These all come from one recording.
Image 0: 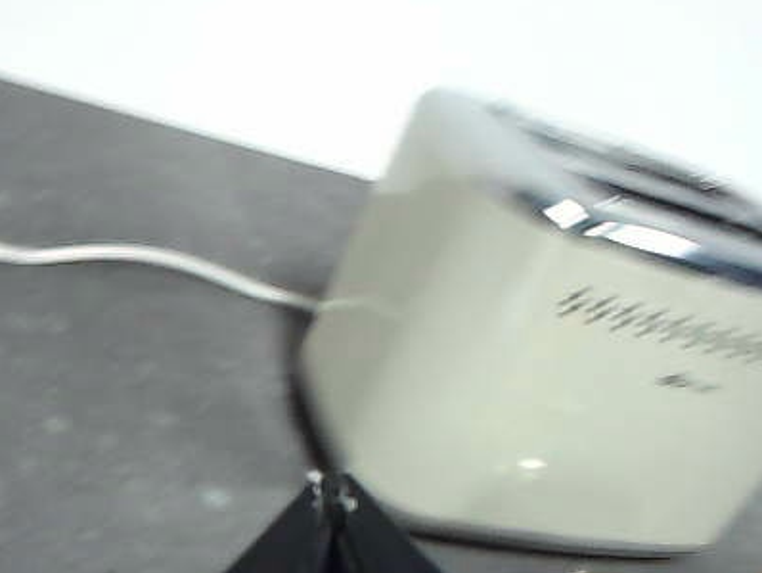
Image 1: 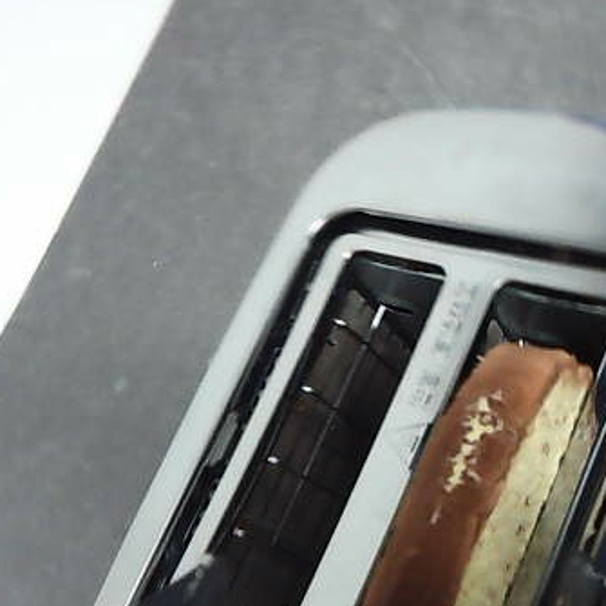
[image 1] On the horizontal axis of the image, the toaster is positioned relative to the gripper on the right.
